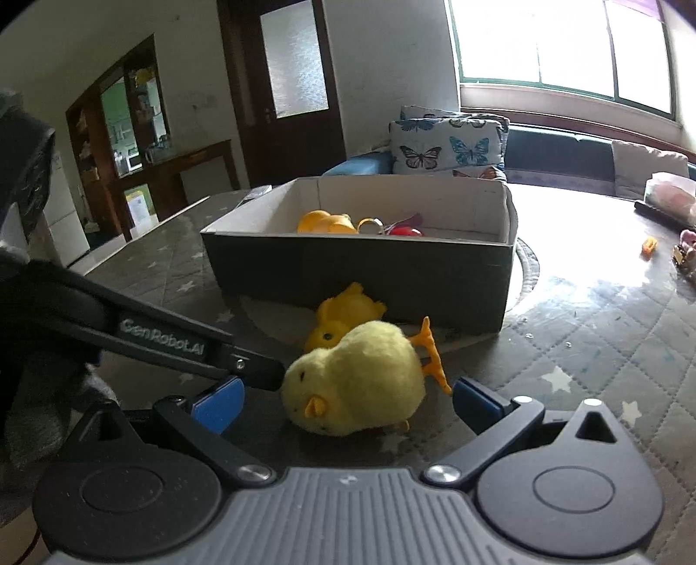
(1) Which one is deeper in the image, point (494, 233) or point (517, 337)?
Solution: point (494, 233)
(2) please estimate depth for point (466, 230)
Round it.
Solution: approx. 37 cm
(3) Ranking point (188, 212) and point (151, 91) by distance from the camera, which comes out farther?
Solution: point (151, 91)
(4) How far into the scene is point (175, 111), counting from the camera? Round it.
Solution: approx. 220 cm
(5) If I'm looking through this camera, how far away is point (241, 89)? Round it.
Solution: approx. 200 cm
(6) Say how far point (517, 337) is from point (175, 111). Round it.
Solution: approx. 310 cm
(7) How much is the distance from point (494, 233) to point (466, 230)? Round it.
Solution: approx. 4 cm
